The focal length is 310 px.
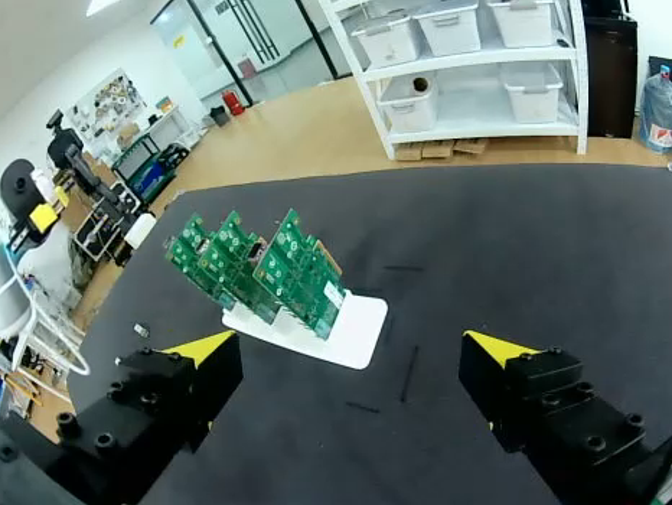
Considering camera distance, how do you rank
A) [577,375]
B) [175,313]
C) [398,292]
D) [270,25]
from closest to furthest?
[577,375] → [398,292] → [175,313] → [270,25]

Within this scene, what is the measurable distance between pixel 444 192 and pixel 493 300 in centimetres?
17.4

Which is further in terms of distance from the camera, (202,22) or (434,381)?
(202,22)

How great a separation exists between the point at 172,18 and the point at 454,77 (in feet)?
13.856

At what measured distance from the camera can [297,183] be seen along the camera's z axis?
55.0 cm

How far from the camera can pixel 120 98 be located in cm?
303.9

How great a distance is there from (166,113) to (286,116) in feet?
7.163

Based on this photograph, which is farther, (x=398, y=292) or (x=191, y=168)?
(x=191, y=168)

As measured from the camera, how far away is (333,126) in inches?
94.21

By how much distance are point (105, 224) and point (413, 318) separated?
352.0cm

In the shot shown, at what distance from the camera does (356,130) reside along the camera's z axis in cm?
218.3

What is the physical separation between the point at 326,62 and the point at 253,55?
42.89 inches

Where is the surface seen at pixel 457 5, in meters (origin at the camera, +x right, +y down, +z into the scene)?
(0.529, -1.113, 0.951)

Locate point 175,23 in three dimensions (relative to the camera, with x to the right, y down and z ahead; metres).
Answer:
(-2.499, -3.284, 3.080)

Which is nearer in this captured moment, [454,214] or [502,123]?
[454,214]

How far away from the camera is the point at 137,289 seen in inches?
23.39

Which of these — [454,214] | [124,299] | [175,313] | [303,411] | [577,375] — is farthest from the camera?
[124,299]

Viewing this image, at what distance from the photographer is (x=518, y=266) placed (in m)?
0.273

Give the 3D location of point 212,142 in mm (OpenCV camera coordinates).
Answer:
(-1699, -1457, 3700)

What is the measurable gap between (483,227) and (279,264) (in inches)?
9.23

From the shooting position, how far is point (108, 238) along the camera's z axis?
267.3 centimetres

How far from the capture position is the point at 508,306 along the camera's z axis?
0.254m

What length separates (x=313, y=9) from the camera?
2562 mm
